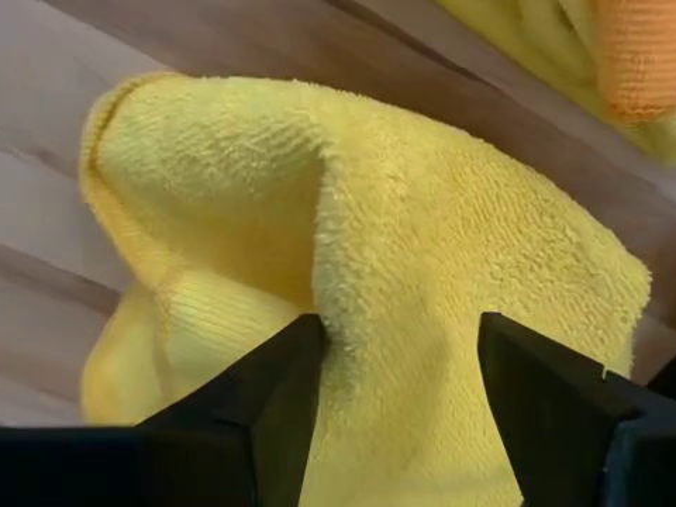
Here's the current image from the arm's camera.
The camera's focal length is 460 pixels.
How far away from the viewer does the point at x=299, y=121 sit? 0.103 m
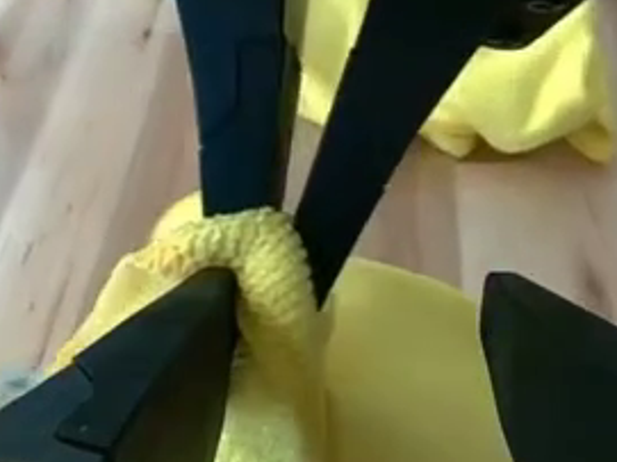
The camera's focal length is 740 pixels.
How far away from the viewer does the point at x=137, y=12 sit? 0.461 m
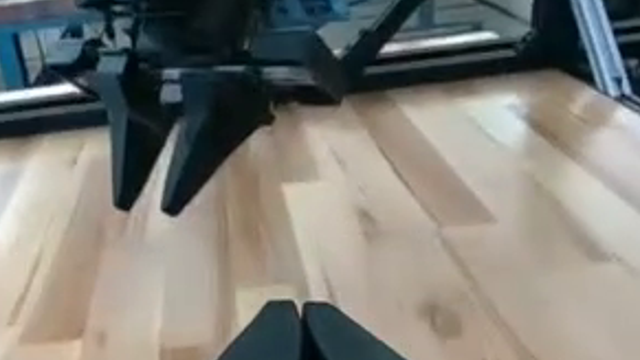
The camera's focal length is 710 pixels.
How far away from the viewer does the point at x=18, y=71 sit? 1.814 m
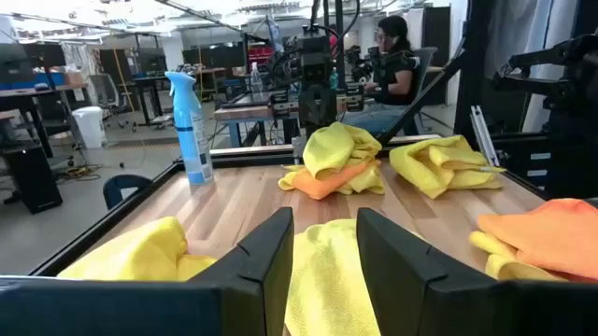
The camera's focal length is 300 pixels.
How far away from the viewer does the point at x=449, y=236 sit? 0.420 m
